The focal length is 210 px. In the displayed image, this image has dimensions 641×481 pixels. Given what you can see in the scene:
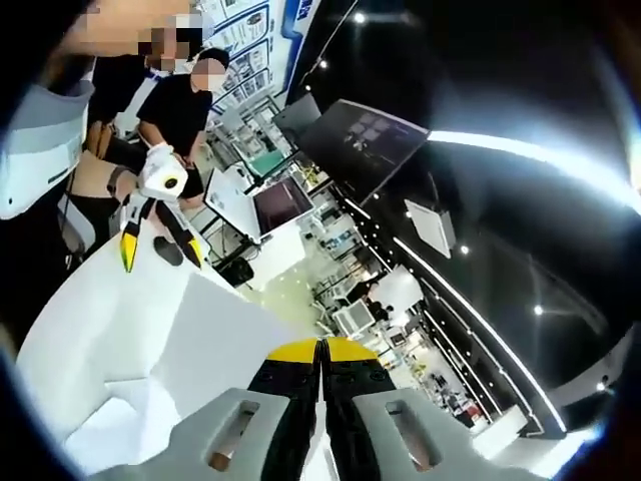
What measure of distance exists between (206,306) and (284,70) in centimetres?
428.9

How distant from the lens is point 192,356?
13.59 inches

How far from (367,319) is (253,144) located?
13.832ft

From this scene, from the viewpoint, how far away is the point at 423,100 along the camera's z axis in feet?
6.13

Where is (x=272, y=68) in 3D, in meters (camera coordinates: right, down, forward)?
(-0.811, -2.958, 2.604)

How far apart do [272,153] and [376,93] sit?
7.429 feet

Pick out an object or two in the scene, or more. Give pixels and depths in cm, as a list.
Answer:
- monitor [280,200]: 85.4 cm
- sheet [210,331]: 45.0 cm

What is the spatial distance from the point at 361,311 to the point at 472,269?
2.11m

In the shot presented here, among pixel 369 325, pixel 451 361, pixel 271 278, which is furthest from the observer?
pixel 451 361

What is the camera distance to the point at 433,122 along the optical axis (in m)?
2.00

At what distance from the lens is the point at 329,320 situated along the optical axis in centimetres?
373.7

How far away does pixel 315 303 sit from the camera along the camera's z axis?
159.05 inches

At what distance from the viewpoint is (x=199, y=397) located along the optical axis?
0.923ft

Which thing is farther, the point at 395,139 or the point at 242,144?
the point at 242,144

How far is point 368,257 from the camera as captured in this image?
4.90 metres

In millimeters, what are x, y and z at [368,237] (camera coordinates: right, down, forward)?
(1199, -134, 5290)

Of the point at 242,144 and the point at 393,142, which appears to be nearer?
the point at 393,142

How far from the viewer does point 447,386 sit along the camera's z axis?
367.9 centimetres
